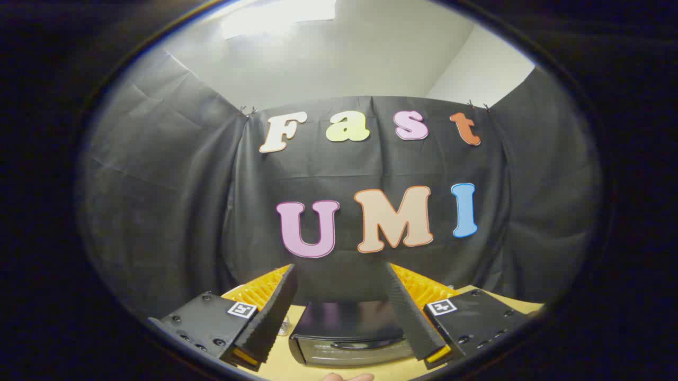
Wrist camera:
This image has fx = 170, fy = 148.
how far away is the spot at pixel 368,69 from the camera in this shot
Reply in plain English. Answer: Its depth is about 150.0 cm.
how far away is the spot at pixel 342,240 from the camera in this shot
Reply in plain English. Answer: Its depth is about 70.4 cm.
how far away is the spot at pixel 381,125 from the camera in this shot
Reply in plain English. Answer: Its depth is about 79.9 cm.
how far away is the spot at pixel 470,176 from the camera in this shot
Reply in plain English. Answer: Its depth is about 70.6 cm.
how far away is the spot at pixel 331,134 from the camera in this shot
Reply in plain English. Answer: Its depth is about 82.3 cm.
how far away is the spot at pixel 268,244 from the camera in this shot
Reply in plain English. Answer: Its depth is about 74.1 cm.
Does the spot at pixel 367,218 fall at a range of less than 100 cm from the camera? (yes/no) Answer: Yes.
